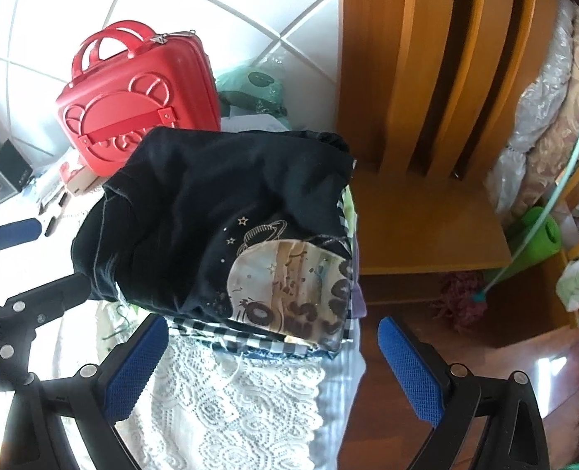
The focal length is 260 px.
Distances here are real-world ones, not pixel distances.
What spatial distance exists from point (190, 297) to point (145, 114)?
315 millimetres

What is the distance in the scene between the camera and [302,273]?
0.184 metres

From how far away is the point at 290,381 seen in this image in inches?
10.05

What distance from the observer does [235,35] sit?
451 mm

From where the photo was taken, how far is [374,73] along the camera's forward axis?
1.429 ft

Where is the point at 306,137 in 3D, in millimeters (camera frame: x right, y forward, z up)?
(17, 220, 88)

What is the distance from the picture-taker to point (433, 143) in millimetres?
560

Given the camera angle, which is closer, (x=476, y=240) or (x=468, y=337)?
(x=476, y=240)

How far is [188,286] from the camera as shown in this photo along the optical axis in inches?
7.07

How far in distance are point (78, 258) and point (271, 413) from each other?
25.7cm

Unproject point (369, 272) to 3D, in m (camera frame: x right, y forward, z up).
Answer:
(0.176, 0.535, -0.080)

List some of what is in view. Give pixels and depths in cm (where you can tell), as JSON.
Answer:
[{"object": "wooden cabinet", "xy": [424, 83], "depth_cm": 39.7}, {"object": "green plush toy", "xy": [255, 92], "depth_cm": 50.7}, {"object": "low wooden shelf", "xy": [424, 227], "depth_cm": 56.8}, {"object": "checked garment", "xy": [245, 337]}]

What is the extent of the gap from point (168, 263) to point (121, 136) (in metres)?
0.314

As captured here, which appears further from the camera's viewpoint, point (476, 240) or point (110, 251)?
point (476, 240)

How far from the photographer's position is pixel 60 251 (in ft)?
1.195

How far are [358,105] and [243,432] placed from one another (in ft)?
2.081

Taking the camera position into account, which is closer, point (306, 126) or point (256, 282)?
point (256, 282)

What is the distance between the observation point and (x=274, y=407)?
24.1 cm
